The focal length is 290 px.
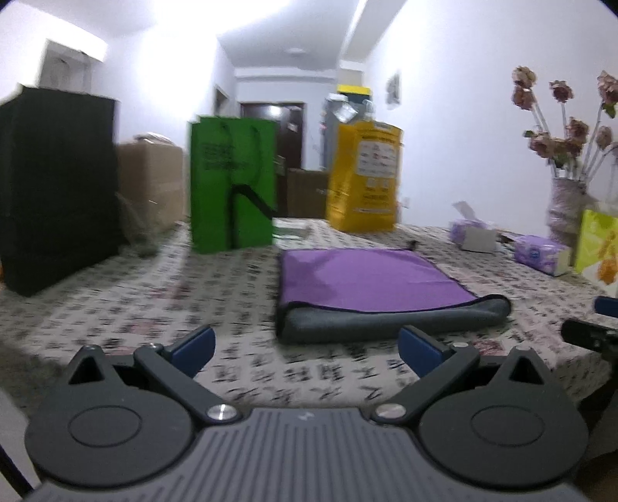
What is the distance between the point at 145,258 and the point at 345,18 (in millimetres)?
3331

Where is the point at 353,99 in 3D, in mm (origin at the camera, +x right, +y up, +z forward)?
(556, 1911, 3085)

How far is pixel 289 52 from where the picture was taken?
11.345ft

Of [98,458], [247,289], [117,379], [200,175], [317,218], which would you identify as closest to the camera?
[98,458]

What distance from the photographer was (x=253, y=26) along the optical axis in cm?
260.9

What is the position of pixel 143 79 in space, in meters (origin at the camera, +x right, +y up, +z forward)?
(-1.831, 1.993, 2.380)

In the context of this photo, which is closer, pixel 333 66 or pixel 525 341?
pixel 525 341

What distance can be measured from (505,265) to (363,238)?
36.0 cm

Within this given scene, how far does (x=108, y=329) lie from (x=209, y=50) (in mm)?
3762

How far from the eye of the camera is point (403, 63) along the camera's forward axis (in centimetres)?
195.0

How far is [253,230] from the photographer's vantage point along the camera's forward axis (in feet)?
1.955

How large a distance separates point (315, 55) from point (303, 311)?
4.486 metres

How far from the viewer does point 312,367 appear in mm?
238

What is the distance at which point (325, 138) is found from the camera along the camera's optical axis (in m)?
3.223

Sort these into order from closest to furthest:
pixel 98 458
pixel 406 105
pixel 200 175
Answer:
pixel 98 458, pixel 200 175, pixel 406 105

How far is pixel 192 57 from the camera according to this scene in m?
2.395

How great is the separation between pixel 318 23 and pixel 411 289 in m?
3.518

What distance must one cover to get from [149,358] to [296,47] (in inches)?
172.79

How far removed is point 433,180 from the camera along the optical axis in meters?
1.704

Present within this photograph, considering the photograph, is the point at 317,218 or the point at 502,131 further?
the point at 317,218

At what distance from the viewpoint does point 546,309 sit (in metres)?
0.331

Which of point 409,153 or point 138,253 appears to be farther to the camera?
point 409,153

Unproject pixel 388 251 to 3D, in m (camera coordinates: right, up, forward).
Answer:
(0.168, 0.014, 0.580)
